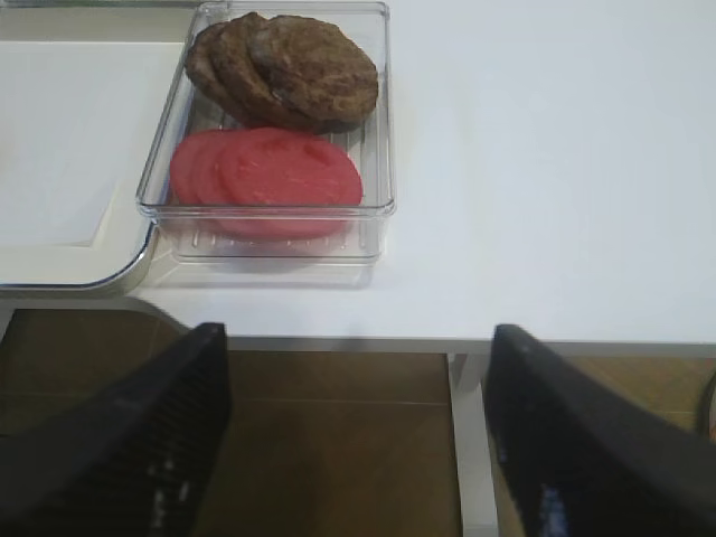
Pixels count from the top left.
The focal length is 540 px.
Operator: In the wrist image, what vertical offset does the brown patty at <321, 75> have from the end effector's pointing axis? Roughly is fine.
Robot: 4 cm up
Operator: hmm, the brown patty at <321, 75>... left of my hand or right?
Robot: Left
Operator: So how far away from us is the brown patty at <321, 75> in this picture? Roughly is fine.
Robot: 35 cm
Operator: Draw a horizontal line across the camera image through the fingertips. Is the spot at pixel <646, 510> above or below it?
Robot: Below
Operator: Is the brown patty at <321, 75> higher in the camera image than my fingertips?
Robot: Yes
